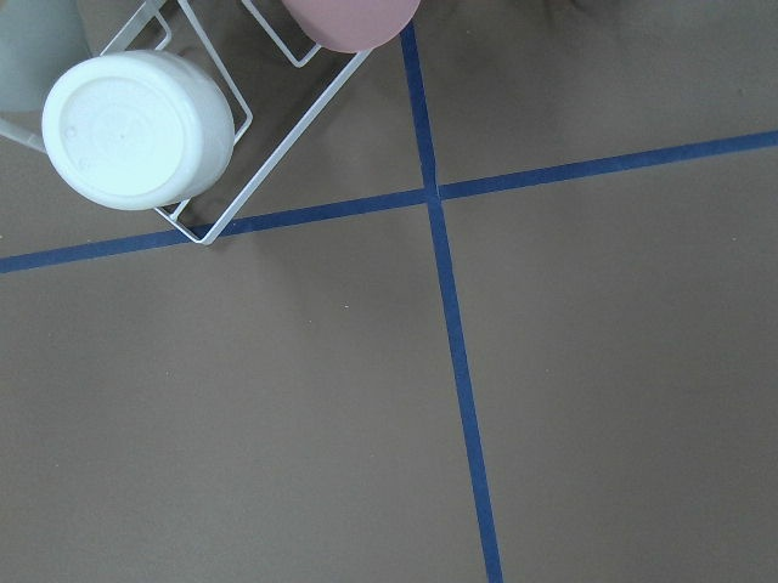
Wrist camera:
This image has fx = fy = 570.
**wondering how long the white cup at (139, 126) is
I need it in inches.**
3.2 in

